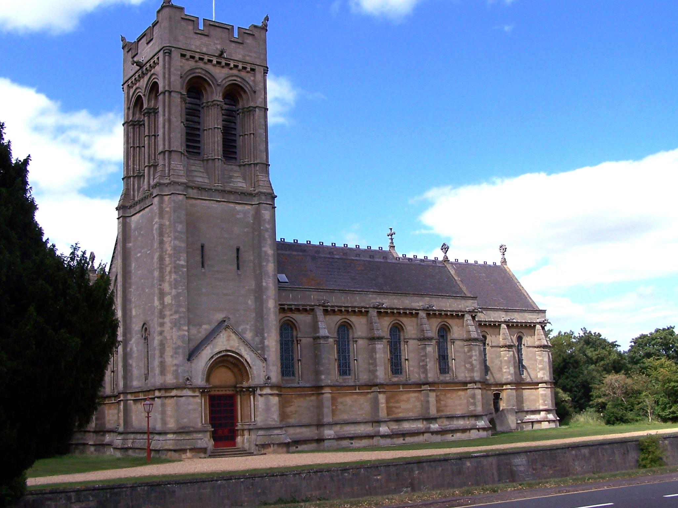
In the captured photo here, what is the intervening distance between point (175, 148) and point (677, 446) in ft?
87.4

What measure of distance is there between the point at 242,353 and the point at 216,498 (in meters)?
16.9

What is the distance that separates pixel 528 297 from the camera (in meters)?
59.4

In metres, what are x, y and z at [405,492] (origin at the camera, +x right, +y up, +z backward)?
(2.08, -7.45, -23.89)

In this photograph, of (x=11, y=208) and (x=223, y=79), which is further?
(x=223, y=79)

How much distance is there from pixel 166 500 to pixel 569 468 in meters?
14.7

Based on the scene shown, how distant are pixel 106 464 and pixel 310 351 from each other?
1364cm

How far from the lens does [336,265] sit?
48.7m

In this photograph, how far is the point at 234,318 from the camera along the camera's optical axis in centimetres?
3890

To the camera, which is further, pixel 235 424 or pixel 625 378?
pixel 625 378

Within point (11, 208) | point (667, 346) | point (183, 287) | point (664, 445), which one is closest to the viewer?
point (11, 208)

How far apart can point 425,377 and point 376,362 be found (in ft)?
12.5

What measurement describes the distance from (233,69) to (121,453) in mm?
21014

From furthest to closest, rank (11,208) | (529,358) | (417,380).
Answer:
(529,358)
(417,380)
(11,208)

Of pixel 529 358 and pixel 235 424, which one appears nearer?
pixel 235 424

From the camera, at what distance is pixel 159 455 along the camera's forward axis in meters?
35.5

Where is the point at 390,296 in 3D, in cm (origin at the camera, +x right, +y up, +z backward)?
(318, -267, -4768)

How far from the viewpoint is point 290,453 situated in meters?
38.8

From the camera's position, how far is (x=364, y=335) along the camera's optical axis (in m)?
45.7

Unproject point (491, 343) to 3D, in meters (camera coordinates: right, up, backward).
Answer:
(10.91, -6.42, -54.88)

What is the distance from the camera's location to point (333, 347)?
4409 cm

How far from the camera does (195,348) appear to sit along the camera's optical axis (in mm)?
37310

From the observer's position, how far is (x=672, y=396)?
2091 inches
